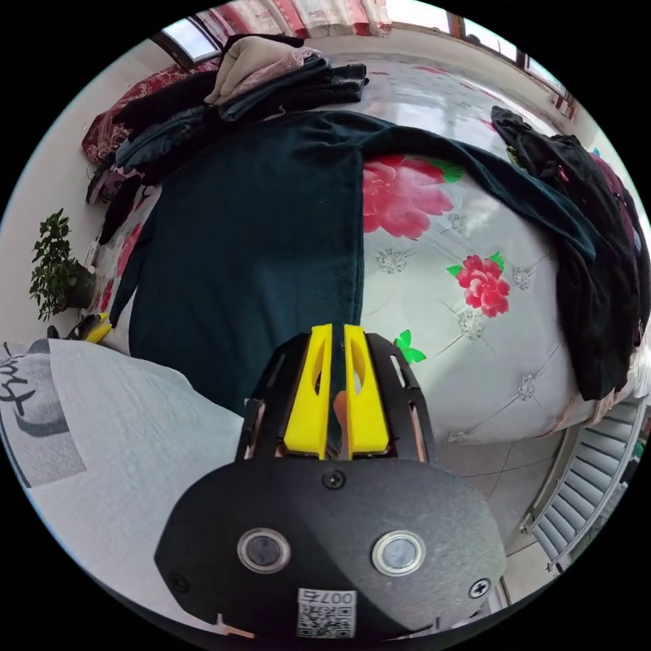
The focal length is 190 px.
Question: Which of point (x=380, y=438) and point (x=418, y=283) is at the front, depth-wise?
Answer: point (x=380, y=438)

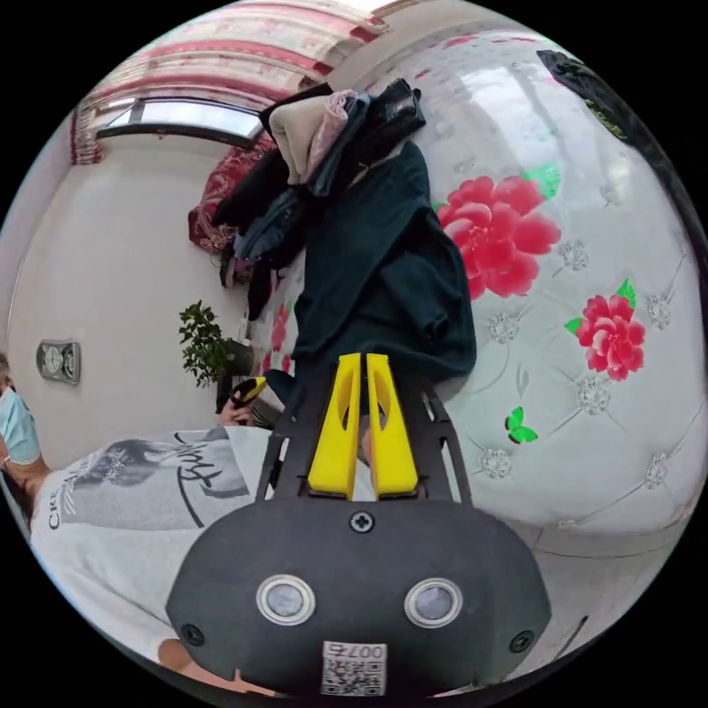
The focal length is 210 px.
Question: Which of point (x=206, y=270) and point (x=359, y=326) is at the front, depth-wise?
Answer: point (x=359, y=326)

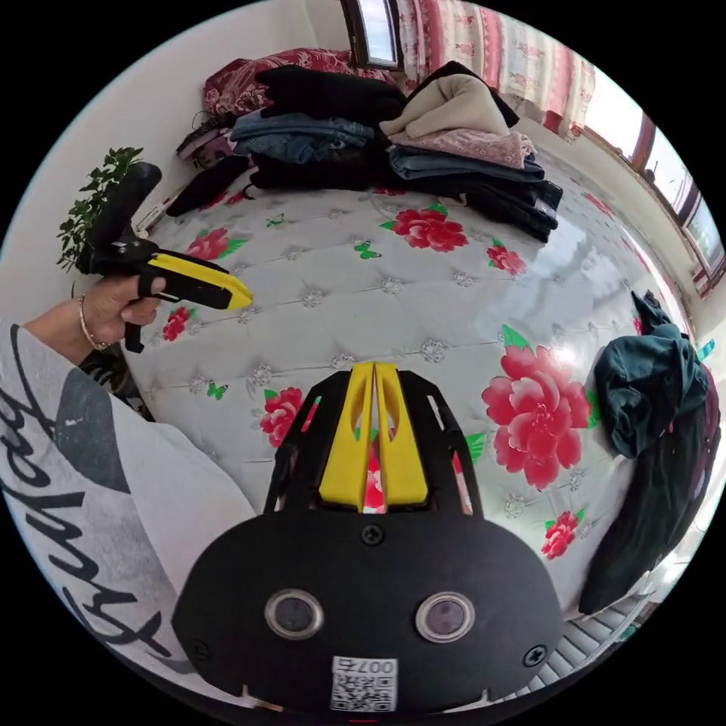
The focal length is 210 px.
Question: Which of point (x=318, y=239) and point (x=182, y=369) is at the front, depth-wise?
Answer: point (x=182, y=369)

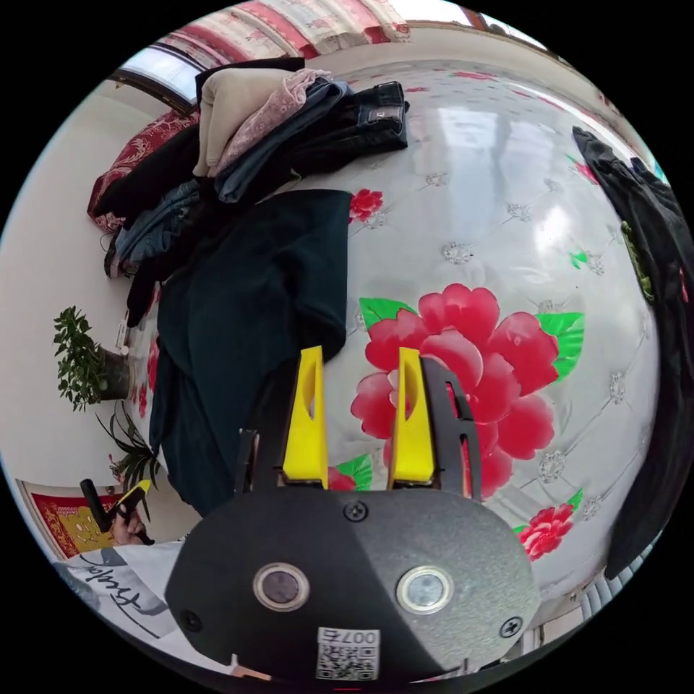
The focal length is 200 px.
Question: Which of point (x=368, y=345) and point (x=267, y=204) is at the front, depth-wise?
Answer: point (x=368, y=345)

